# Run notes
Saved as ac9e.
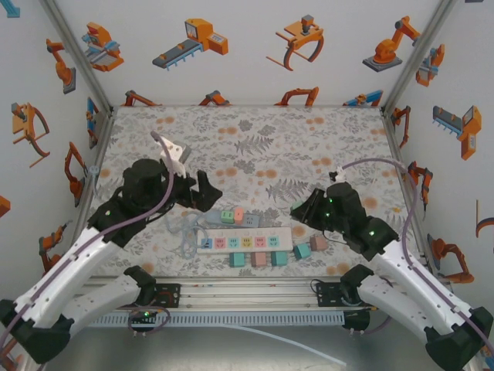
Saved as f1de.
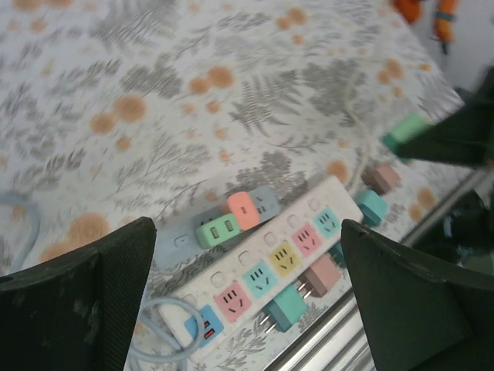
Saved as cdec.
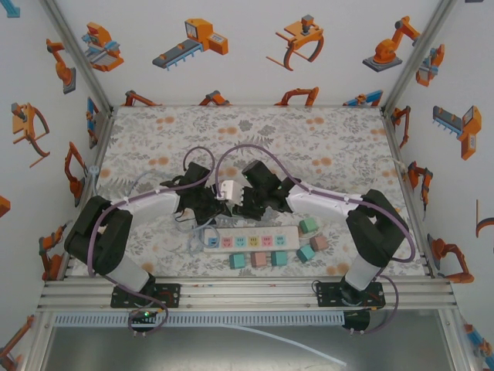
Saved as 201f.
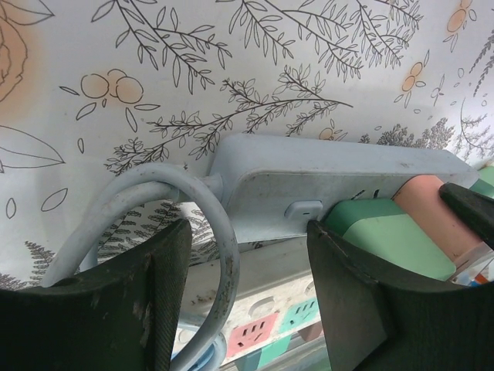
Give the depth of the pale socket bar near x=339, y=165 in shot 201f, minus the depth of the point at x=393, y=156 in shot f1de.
-403 millimetres

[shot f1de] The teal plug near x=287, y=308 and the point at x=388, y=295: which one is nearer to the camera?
the point at x=388, y=295

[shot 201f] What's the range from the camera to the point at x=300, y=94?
138 millimetres

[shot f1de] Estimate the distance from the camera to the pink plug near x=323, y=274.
401 millimetres

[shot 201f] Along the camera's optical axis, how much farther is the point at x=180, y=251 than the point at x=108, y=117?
24 millimetres

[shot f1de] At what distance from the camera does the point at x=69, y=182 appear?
363 millimetres

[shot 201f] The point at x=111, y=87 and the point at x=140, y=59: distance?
13 millimetres

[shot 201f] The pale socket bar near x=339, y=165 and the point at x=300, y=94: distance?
37 millimetres

